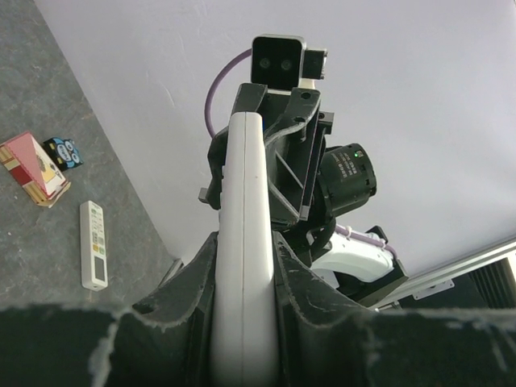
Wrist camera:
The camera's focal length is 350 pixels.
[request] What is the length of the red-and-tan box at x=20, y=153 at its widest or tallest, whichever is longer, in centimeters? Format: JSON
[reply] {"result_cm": 10}
